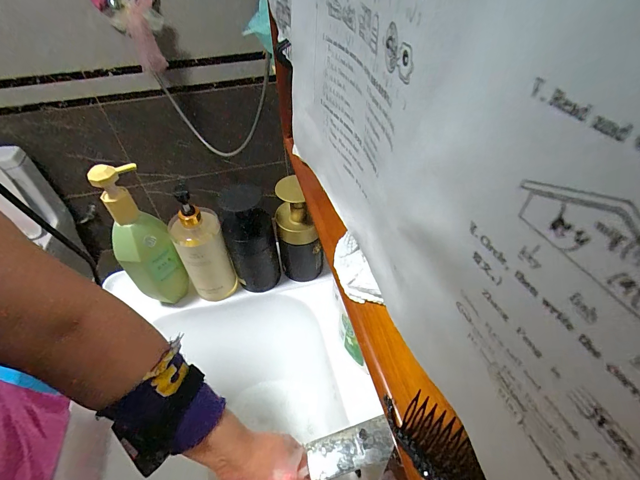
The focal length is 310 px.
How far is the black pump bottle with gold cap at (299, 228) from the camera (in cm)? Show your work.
Edges: (287, 175), (307, 282)
Actual size ~ 18.9 cm
Size in pixels = sqrt((307 - 287)**2 + (282 - 175)**2) = 109 px
Distance = focal length * actual size / size in pixels = 310 * 18.9 / 109 = 53.8 cm
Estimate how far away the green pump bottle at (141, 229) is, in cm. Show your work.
Edges: (107, 164), (168, 304)
Actual size ~ 23.2 cm
Size in pixels = sqrt((168 - 107)**2 + (304 - 164)**2) = 153 px
Distance = focal length * actual size / size in pixels = 310 * 23.2 / 153 = 47.0 cm
